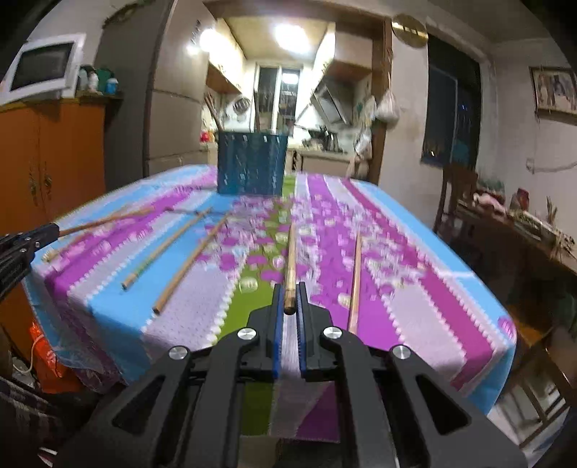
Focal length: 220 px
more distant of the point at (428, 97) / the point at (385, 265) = point at (428, 97)
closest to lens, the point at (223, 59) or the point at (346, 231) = point at (346, 231)
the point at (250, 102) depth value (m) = 3.10
